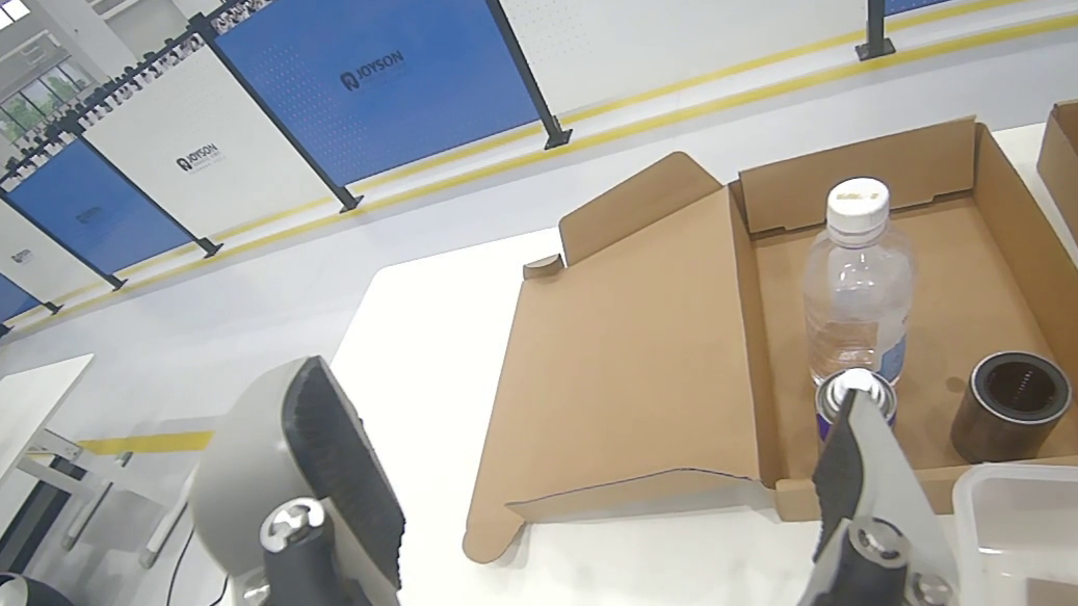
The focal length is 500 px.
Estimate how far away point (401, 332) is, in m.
0.66
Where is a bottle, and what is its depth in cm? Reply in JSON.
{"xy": [860, 263], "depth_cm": 27.7}
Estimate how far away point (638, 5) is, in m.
2.08
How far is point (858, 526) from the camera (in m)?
0.08
